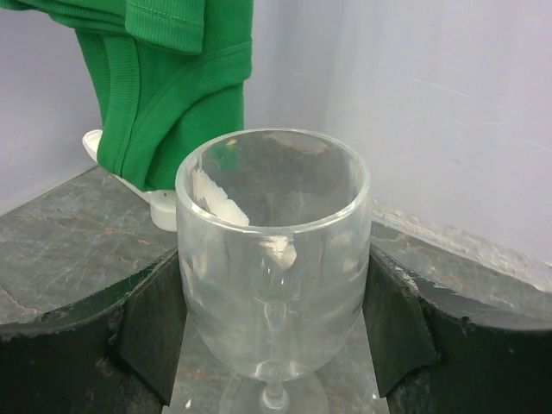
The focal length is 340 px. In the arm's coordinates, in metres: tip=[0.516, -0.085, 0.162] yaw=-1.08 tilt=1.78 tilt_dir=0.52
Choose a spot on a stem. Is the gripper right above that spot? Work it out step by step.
Stem: pixel (274, 398)
Where the gripper would land: (253, 391)
Offset right in the image ≈ 0.015 m
Offset up in the image ≈ -0.004 m
Image right, in the arm's axes = (cos(yaw), sin(yaw)) = (cos(-1.08), sin(-1.08)) = (0.471, -0.882)
Image up, in the arm's axes = (-sin(yaw), cos(yaw)) = (0.882, 0.471)
Move = offset right × image right + offset up × image up = 0.015 × (0.471, -0.882) + (-0.004) × (0.882, 0.471) = (0.004, -0.015) m
Target = tip + move = (0.516, -0.085) + (0.004, -0.015) = (0.520, -0.100) m
Length of the move = √(0.004² + (-0.015)²) = 0.016 m
Lined up (within 0.02 m)? 0.016 < 0.02, so yes
